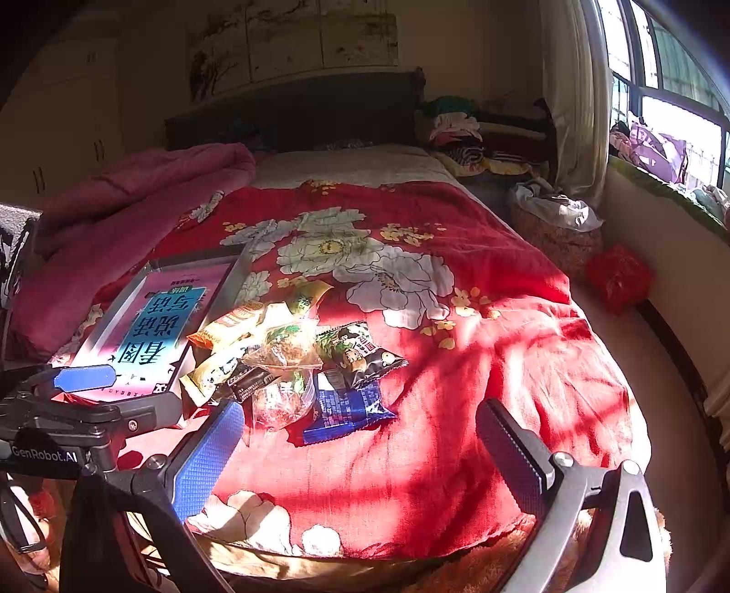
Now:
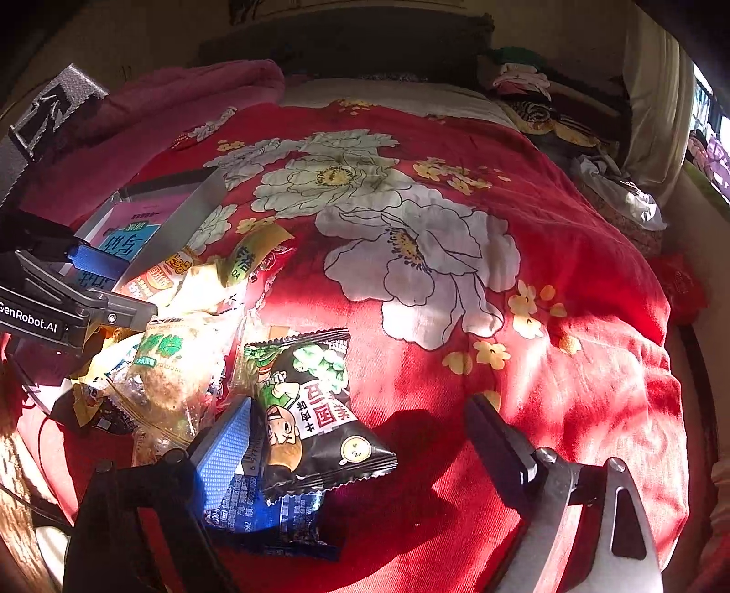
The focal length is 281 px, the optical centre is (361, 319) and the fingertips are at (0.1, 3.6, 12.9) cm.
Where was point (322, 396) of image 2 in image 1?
[366, 340]
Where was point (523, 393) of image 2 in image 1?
[467, 339]
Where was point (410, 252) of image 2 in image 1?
[391, 284]
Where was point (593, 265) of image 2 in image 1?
[501, 269]
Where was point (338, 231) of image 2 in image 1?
[348, 279]
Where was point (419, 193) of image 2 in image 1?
[388, 251]
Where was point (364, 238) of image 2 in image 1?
[364, 280]
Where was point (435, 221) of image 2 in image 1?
[401, 265]
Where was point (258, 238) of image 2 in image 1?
[310, 284]
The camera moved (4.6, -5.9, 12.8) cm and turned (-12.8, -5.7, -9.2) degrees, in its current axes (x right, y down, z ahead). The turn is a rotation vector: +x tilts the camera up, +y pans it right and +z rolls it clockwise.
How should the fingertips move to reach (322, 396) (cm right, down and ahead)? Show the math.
In image 1: (366, 340)
Lens distortion: small
Corrected for the turn = (366, 340) rotated by (12.8, 5.7, 9.2) degrees = (396, 280)
Parallax in y = 280 - 396 = -116 px
Pixels from centre = 280 - 319 = -39 px
Depth = (focal length * move down - pixels from centre * move ahead) / parallax = (281 * (-5.9) - (-39) * 12.8) / (-116) = (-1657.9 - (-499.2)) / (-116) = -1158.7 / (-116) = 10.0 cm
Right of the camera = (x - centre x) * depth / focal length = (322 - 361) * 10.0 / 281 = -1.4 cm
Down from the camera = (y - centre y) * depth / focal length = (396 - 319) * 10.0 / 281 = 2.7 cm
Offset = (right, down, depth) - fingertips = (-1.4, 2.7, 10.0) - (0.1, 3.6, 12.9) = (-1.5, -0.9, -2.9) cm
Between the fingers? maybe
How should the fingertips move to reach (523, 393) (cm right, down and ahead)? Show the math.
In image 1: (467, 339)
Lens distortion: too large to triangulate
Estimated depth ~ 12.7 cm
Right of the camera ~ 8.6 cm
Down from the camera ~ 3.9 cm
Offset = (right, down, depth) - fingertips = (8.6, 3.9, 12.7) - (0.1, 3.6, 12.9) = (8.5, 0.3, -0.2) cm
Between the fingers? no
